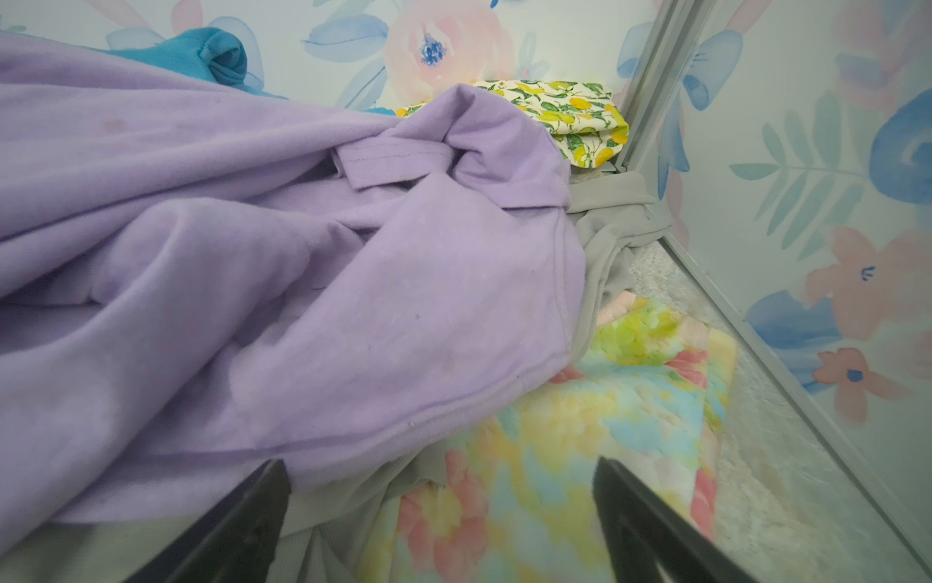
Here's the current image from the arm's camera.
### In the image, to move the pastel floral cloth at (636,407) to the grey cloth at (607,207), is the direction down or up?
Up

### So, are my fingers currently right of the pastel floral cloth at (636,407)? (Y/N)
N

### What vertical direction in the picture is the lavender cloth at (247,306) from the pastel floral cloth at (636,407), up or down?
Up

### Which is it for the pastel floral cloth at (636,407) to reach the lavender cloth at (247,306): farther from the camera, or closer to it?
Closer

